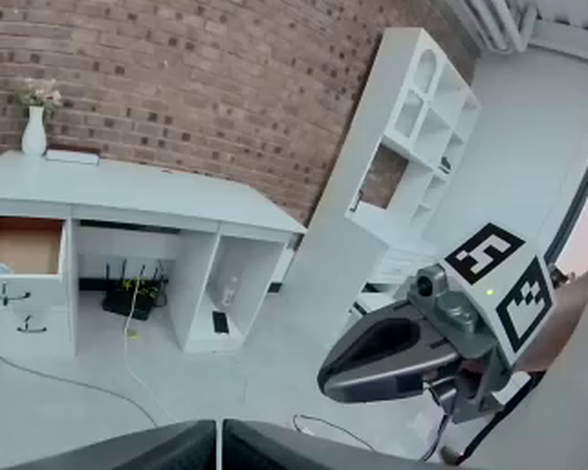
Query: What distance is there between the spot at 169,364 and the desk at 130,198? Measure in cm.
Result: Approximately 86.2cm.
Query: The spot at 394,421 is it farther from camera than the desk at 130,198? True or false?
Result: True.
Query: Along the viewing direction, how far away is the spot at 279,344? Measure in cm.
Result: Its depth is about 174.2cm.
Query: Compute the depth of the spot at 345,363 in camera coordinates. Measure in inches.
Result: Looks like 8.8in.
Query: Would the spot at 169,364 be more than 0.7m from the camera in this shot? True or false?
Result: True.
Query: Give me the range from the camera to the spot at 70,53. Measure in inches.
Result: It's 36.7in away.
